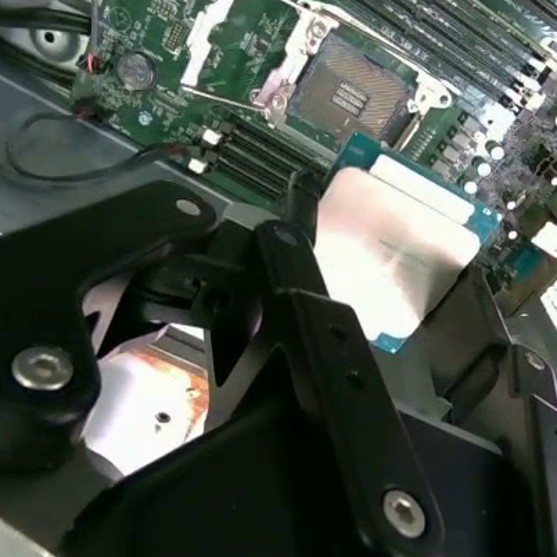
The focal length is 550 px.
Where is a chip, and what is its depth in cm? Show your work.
Position in the image: (345, 96)
Endpoints: (306, 72), (406, 122)
Apparent size = √((406 - 306)² + (122 - 72)²) = 112 px
True size ≈ 6.5 cm
Depth = focal length × true size / apparent size = 550 × 6.5 / 112 = 31.9 cm
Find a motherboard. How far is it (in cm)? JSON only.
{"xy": [496, 68], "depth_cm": 30.8}
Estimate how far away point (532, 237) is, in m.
0.335
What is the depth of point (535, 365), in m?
0.118
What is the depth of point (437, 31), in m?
0.299
